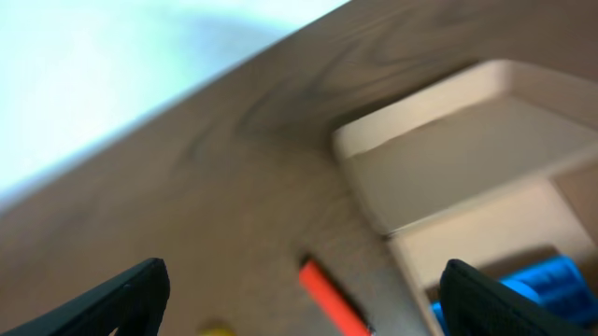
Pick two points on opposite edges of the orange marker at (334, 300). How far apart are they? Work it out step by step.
True span ≈ 2.4 cm
Edge pixels: (323, 310), (341, 295)
Span in pixels = sqrt((341 - 323)^2 + (310 - 295)^2) = 23 px
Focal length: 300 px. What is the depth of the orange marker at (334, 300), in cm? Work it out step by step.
Distance = focal length * true span / span in pixels = 300 * 2.4 / 23 = 31.3 cm
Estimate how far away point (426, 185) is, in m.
0.349
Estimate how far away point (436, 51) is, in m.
0.392
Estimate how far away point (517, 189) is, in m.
0.326
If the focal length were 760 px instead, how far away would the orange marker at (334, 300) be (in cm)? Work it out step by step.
Distance = focal length * true span / span in pixels = 760 * 2.4 / 23 = 79.3 cm
